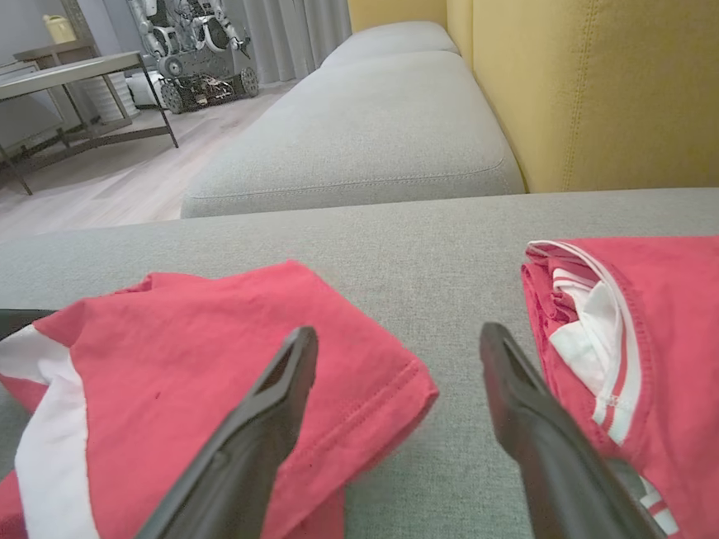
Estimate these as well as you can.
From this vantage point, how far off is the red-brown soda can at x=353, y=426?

I can't tell, because I don't see any red-brown soda can.

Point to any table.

x=63, y=75

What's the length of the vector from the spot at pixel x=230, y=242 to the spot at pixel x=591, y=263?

They're about 12.6 inches apart.

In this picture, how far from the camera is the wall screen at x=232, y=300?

This image doesn't seem to have a wall screen in it.

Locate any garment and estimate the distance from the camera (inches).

x=210, y=356, 7.4 inches

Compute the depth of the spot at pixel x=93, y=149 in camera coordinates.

It's about 102.1 inches away.

